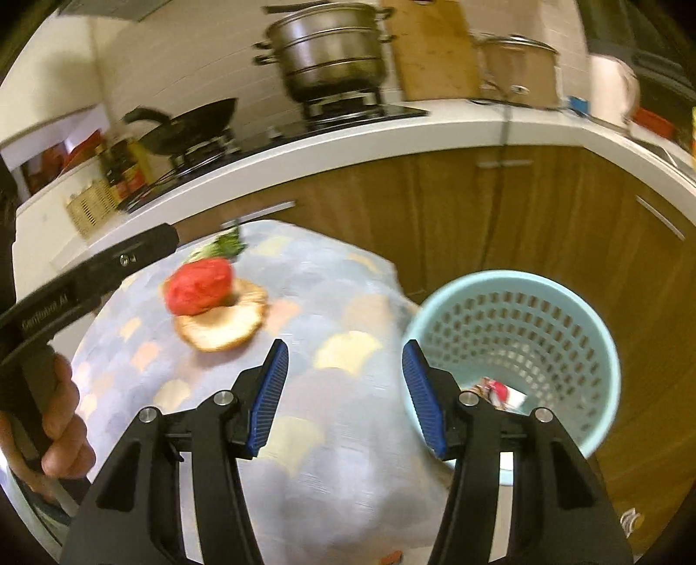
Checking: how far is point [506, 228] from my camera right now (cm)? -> 53.8
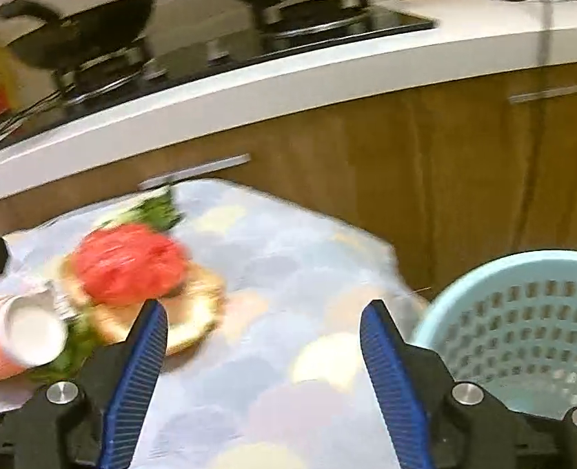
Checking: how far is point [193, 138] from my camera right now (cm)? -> 50.2
